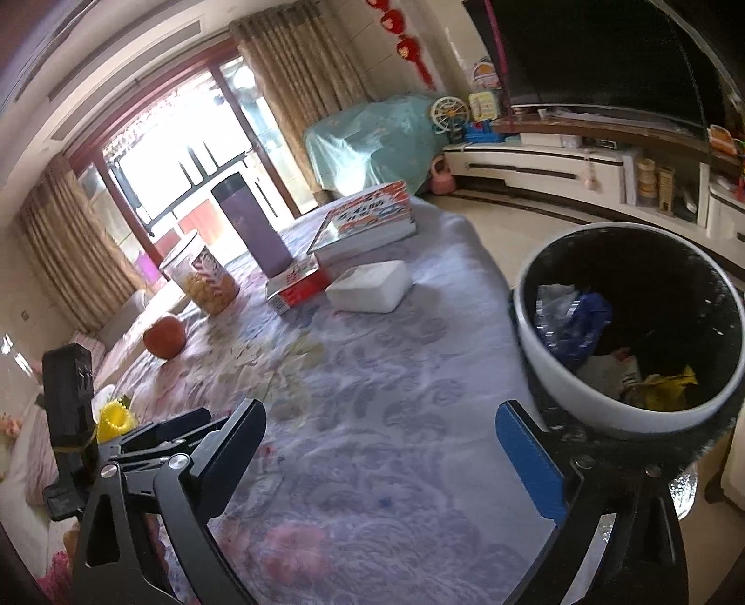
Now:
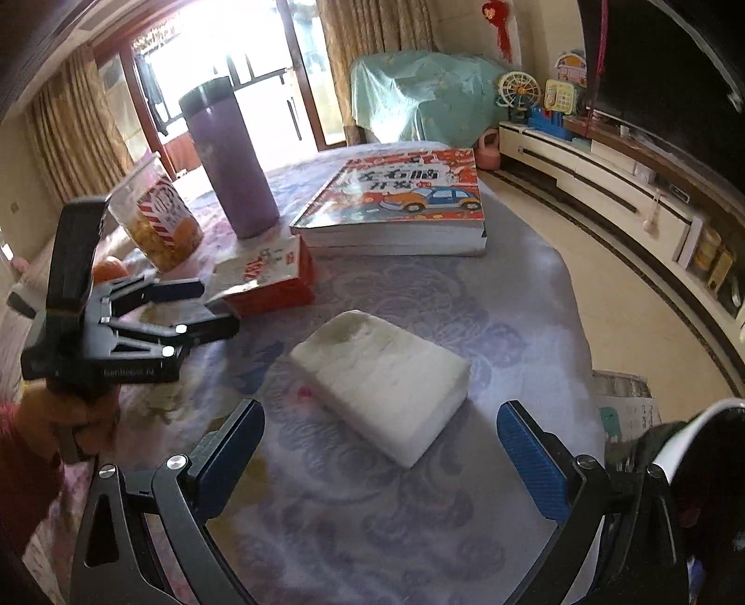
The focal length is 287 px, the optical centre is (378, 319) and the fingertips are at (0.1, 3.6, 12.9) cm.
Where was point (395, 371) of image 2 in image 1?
[372, 273]
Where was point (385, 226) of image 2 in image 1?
[359, 235]
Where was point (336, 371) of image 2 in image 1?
[348, 283]
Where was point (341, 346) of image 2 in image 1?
[348, 278]
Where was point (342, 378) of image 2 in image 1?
[351, 284]
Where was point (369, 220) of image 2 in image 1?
[350, 234]
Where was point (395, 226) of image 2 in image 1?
[364, 233]
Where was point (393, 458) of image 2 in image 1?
[383, 311]
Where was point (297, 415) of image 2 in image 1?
[335, 321]
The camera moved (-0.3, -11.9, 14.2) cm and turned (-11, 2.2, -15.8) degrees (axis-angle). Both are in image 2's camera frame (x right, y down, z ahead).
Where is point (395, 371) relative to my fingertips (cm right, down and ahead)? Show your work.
Same point in image 1: (372, 273)
Lens distortion: small
With the camera's turn undone = (372, 273) rotated by (11, -2.2, 15.8) degrees = (382, 213)
Disparity in y = 213 - 371 = -158 px
Pixels from centre = 213 - 319 = -106 px
Depth = (focal length * move down - pixels from centre * move ahead) / disparity = (287 * (-11.9) - (-106) * 14.2) / (-158) = (-3415.3 - (-1505.2)) / (-158) = -1910.1 / (-158) = 12.1 cm
Right of the camera = (x - centre x) * depth / focal length = (395 - 378) * 12.1 / 287 = 0.7 cm
Down from the camera = (y - centre y) * depth / focal length = (371 - 319) * 12.1 / 287 = 2.2 cm
From the fingertips = (right, down, depth) - fingertips = (0.7, 2.2, 12.1) - (0.1, 3.6, 12.9) = (0.6, -1.4, -0.8) cm
Would closing now pinch that exact spot? maybe
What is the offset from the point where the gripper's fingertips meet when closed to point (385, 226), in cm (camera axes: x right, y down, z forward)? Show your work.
Same point in image 1: (359, 235)
Lens distortion: small
With the camera's turn undone = (359, 235) rotated by (11, -2.2, 15.8) degrees = (380, 167)
Disparity in y = 167 - 226 = -59 px
Pixels from centre = 167 - 319 = -152 px
Depth = (focal length * move down - pixels from centre * move ahead) / disparity = (287 * (-11.9) - (-152) * 14.2) / (-59) = (-3415.3 - (-2158.4)) / (-59) = -1256.9 / (-59) = 21.3 cm
Right of the camera: about 0.6 cm
Down from the camera: about -7.2 cm
From the fingertips = (right, down, depth) - fingertips = (0.6, -7.2, 21.3) - (0.1, 3.6, 12.9) = (0.5, -10.8, 8.4) cm
Would closing now pinch that exact spot? no
